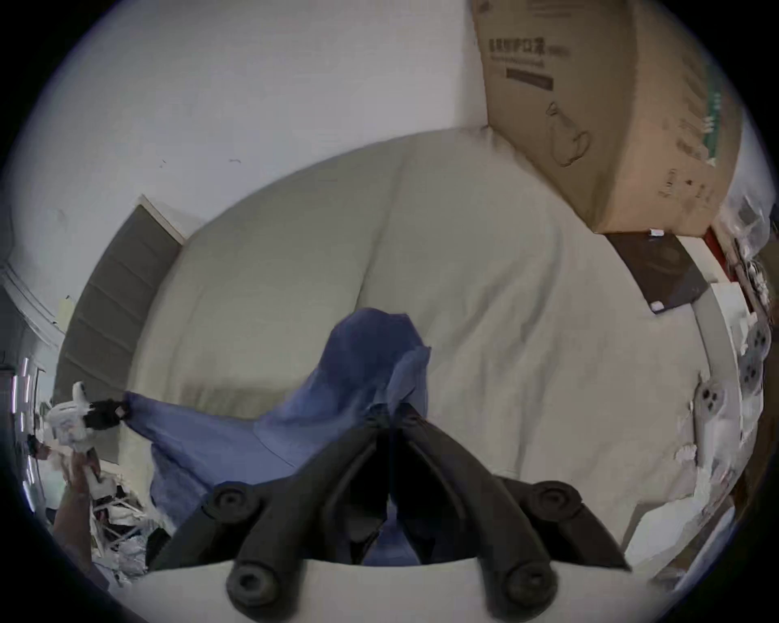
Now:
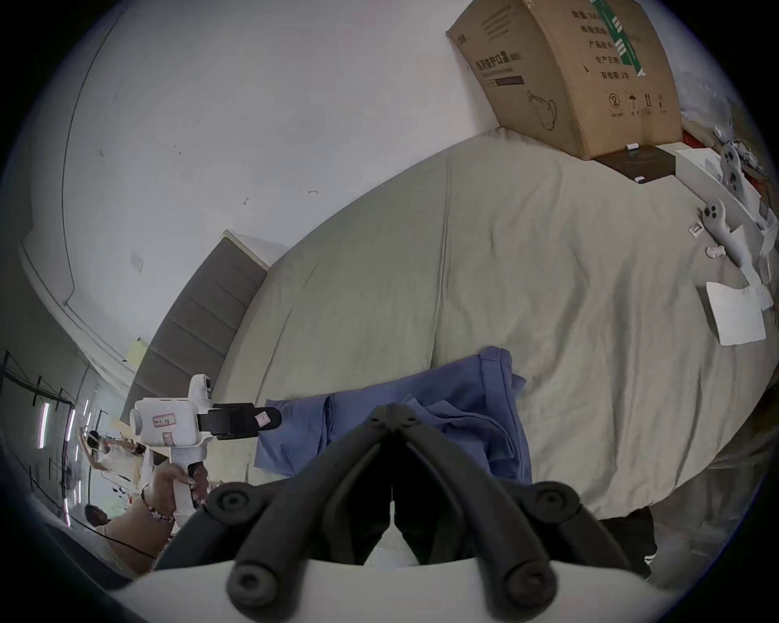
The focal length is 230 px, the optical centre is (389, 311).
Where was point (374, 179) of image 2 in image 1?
[310, 156]
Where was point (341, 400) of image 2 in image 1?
hidden
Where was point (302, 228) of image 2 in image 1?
[221, 201]
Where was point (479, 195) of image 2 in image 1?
[424, 247]
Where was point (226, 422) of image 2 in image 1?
moved
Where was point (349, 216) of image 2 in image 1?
[266, 204]
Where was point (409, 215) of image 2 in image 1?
[321, 244]
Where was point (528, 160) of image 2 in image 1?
[514, 199]
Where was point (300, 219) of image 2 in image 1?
[219, 190]
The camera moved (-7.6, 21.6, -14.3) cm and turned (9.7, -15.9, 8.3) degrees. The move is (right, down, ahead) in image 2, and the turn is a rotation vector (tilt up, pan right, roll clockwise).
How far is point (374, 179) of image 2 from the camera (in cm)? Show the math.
In image 1: (310, 156)
Lens distortion: too large to triangulate
Estimated depth ≈ 97.2 cm
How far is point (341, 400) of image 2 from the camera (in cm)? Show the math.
In image 1: hidden, so can't triangulate
Estimated depth ≈ 34.0 cm
